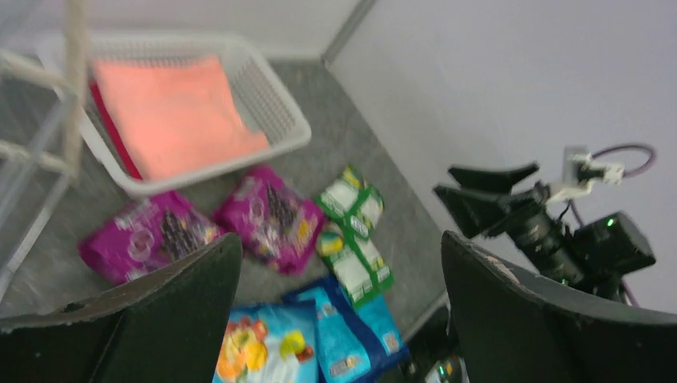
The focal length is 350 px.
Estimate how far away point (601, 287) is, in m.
0.424
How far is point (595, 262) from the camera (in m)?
0.410
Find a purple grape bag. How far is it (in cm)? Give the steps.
Position in the image: (275, 219)
Opposite edges: (236, 189), (312, 253)
Size in pixels = √((312 - 236)² + (253 - 189)²) = 99 px
Physical size ≈ 16.6 cm
Depth = focal length · physical size / size in pixels = 350 · 16.6 / 99 = 58.7 cm
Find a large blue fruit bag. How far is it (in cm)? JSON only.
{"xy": [360, 345], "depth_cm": 54.5}
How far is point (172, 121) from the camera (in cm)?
55.2
